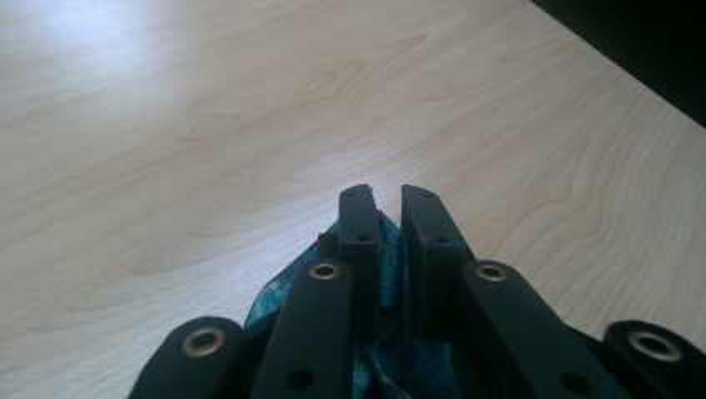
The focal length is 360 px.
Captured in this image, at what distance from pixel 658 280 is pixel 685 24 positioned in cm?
29.8

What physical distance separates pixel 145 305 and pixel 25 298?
1.68 inches

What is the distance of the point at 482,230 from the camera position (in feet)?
0.663

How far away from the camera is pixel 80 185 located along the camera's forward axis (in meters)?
0.165

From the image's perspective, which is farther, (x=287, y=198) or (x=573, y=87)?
(x=573, y=87)

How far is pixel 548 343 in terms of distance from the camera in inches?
2.07

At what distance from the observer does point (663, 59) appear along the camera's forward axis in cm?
34.6

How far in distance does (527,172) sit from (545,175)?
14 mm

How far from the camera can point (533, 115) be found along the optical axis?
0.265 meters

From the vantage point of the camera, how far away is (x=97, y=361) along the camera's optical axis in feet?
0.436

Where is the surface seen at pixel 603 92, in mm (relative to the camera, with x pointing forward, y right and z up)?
(303, 212, 91)

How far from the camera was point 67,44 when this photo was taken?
20.4 centimetres

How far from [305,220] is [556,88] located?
0.240m

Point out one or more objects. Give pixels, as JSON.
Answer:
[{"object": "cloth", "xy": [275, 295]}]

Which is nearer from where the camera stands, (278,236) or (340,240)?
(340,240)

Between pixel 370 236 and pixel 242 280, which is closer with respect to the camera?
pixel 370 236

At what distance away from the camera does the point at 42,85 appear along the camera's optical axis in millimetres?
186

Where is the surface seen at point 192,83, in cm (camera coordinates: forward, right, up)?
(20.9, -9.3, 6.7)
